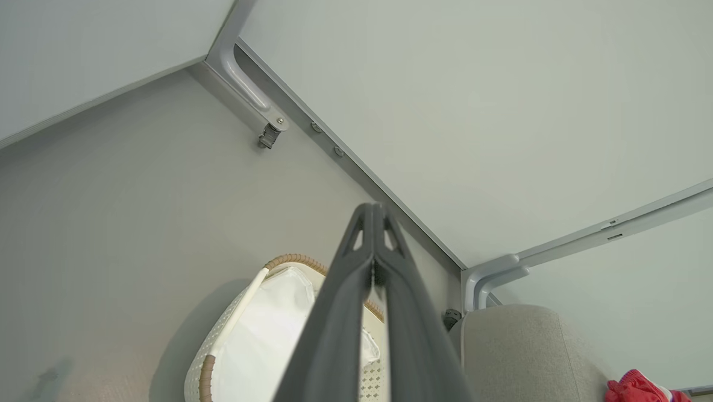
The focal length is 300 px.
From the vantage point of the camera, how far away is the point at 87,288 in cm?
36.9

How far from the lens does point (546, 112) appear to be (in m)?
0.62

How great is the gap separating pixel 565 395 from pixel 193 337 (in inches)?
25.04

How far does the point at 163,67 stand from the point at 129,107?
0.10m

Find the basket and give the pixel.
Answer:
[220,363]

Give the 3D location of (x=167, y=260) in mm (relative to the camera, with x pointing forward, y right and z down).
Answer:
(453, -294, 92)

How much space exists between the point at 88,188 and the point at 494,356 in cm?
80.1

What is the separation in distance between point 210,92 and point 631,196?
103.1 centimetres

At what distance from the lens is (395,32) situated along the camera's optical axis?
613 mm

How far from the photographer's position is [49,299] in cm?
33.8

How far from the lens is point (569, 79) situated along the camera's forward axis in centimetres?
57.7

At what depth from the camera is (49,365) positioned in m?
0.31

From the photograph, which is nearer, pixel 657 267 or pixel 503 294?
pixel 657 267

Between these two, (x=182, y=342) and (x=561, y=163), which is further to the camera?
(x=561, y=163)

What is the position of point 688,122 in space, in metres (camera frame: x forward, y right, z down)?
(0.550, 0.683, -0.163)

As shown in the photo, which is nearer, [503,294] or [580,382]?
[580,382]

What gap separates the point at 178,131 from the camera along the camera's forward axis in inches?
22.66

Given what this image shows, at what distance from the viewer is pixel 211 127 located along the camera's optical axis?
63.4 centimetres
